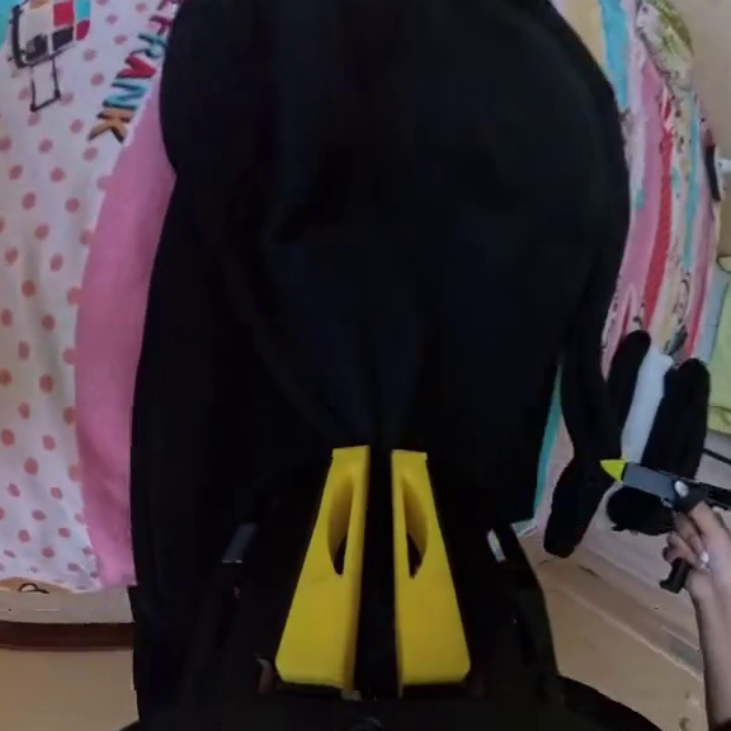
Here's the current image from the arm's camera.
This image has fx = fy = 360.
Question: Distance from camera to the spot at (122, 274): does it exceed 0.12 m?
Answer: Yes.

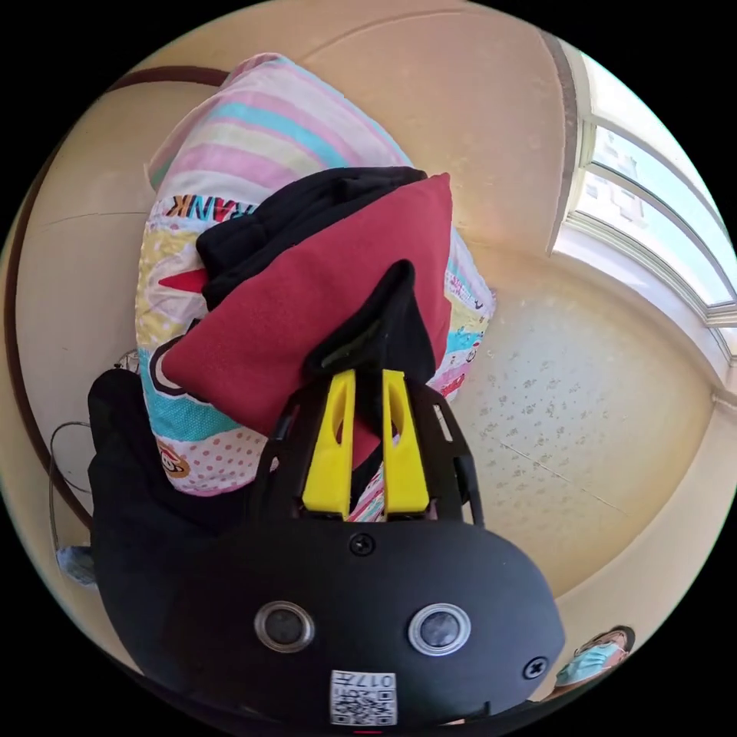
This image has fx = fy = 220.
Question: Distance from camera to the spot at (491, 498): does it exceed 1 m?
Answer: Yes.

